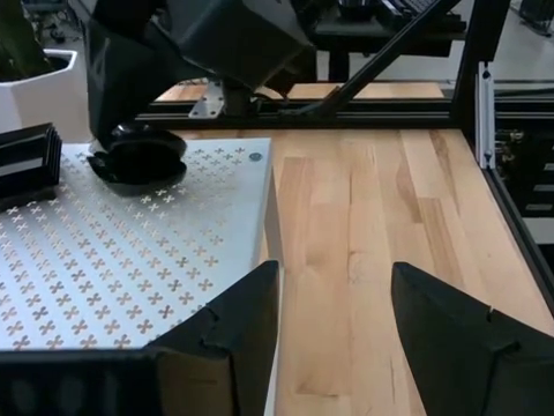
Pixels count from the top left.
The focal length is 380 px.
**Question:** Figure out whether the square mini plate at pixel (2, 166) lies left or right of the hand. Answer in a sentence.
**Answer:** The side of the gripper that the square mini plate at pixel (2, 166) is on is the left.

